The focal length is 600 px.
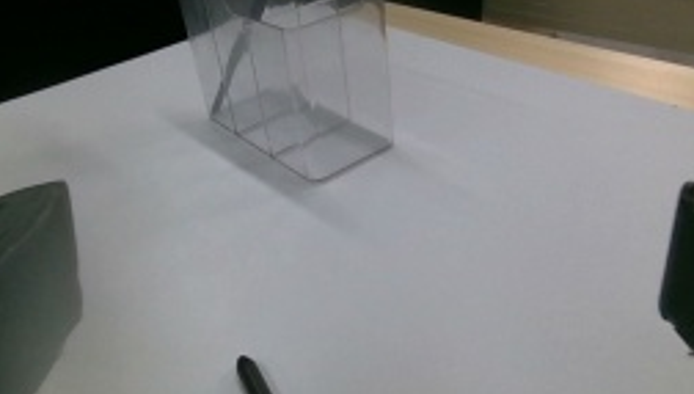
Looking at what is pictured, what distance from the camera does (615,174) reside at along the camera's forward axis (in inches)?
11.46

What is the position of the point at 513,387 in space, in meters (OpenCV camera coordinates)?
(0.053, 0.061, 0.200)

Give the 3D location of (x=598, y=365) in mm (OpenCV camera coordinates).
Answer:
(82, 55, 204)

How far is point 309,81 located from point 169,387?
15.0cm

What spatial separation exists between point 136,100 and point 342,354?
29.8cm

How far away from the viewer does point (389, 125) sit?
325mm

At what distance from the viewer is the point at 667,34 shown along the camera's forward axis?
4.593 feet

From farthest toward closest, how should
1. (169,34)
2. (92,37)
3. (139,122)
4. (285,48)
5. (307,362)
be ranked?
(169,34) > (92,37) > (139,122) > (285,48) > (307,362)

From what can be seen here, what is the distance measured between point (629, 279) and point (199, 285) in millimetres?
172

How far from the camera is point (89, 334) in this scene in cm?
24.0

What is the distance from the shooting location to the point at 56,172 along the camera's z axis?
1.167 feet

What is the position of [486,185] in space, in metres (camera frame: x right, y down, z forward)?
(0.067, -0.006, 0.296)

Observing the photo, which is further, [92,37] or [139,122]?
[92,37]

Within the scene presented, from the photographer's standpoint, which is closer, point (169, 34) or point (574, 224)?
point (574, 224)

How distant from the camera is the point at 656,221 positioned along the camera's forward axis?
10.26 inches

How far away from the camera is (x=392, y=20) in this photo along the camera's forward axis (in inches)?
22.99

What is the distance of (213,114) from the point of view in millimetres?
381

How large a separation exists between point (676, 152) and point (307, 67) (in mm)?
186

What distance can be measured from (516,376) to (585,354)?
2.5 cm

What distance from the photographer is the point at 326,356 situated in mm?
218

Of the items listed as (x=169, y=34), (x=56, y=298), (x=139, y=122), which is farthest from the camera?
(x=169, y=34)

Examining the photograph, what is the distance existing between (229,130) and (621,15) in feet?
4.469

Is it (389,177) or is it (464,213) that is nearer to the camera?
(464,213)
